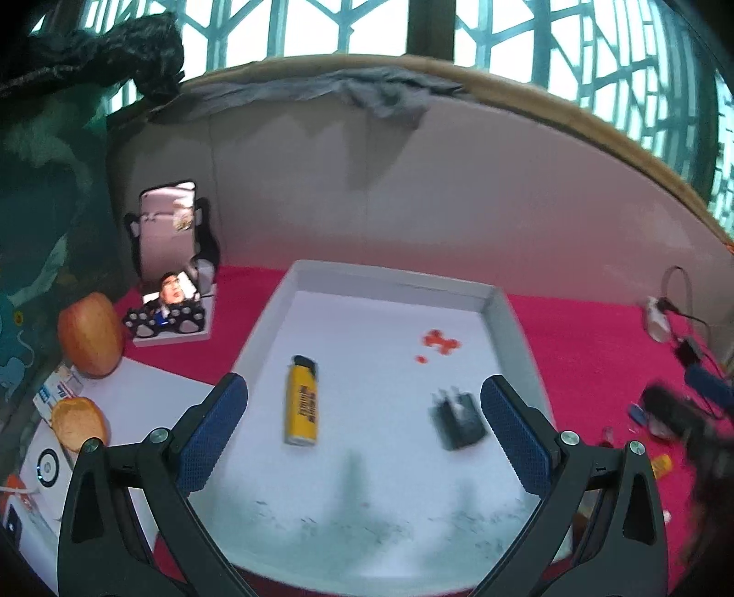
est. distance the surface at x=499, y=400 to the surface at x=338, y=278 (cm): 26.1
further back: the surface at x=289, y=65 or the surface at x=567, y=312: surface at x=567, y=312
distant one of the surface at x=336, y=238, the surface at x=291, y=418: surface at x=336, y=238
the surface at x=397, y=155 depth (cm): 28.7
